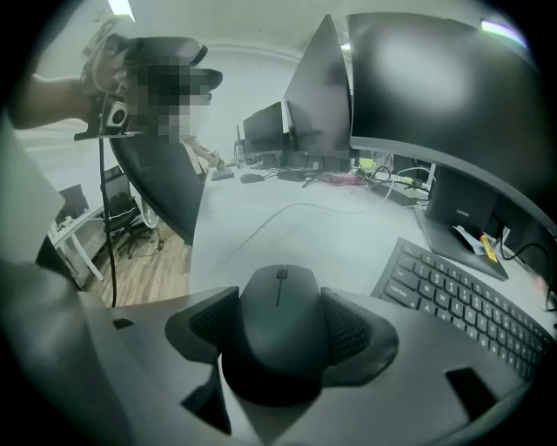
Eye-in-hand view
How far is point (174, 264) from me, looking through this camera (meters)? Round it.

1.12 m

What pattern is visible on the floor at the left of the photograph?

A wood-grain plank pattern

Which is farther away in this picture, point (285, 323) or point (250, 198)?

Point (250, 198)

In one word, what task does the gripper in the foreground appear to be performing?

Grasping

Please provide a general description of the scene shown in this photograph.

The photograph shows an office workspace with a long, light-coloured desk holding several monitors, a dark keyboard and assorted cables. In the foreground, a dark computer mouse is positioned between the two fingers of a gripper. At the left, a person's arm extends beside another dark device, and a chair stands on the wood-look floor beyond.

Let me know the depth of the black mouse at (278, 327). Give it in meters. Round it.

0.06 m

